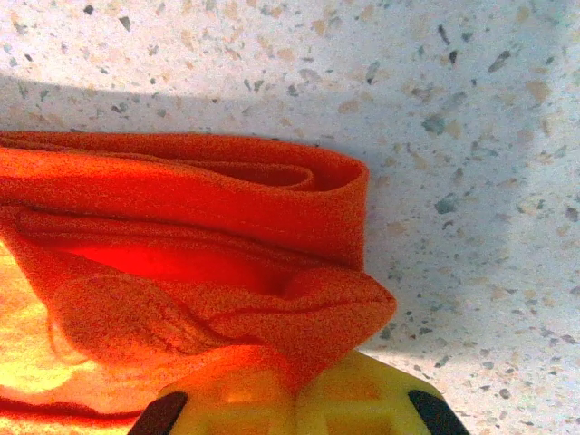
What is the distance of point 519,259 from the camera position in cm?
7.4

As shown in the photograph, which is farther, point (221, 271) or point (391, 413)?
point (221, 271)

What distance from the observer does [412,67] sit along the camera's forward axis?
2.53 inches

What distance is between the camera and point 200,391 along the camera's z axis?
6.4cm

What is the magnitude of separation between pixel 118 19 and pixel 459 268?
0.090 m

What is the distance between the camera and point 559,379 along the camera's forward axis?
84mm

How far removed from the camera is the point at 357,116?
0.070 meters

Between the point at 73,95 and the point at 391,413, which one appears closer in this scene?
the point at 391,413

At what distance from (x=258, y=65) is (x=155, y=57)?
0.023 metres

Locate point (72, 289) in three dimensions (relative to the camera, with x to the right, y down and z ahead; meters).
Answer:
(-0.052, 0.016, 0.084)

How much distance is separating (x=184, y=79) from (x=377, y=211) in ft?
0.164

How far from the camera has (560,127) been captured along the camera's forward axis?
0.206 feet

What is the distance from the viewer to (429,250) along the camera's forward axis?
78 millimetres

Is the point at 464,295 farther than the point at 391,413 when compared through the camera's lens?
Yes

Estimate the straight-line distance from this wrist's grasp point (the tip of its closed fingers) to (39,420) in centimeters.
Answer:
8.9

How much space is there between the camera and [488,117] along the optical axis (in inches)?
2.55

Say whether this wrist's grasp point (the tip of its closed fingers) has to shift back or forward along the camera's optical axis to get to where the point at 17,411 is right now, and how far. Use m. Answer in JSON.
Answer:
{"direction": "forward", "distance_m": 0.019}

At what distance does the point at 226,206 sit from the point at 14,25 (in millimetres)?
62

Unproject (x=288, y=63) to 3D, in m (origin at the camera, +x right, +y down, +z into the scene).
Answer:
(-0.001, -0.031, 0.069)

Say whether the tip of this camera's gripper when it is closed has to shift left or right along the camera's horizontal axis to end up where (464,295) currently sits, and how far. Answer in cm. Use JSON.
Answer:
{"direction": "right", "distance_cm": 3.8}

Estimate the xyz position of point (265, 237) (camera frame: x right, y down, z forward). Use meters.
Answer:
(-0.006, 0.004, 0.080)

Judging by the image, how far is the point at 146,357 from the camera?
8.5 centimetres

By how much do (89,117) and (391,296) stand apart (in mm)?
82

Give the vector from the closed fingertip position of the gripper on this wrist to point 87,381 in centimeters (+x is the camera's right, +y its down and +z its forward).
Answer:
(-6.0, 1.1, 0.8)

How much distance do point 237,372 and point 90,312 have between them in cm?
4.0
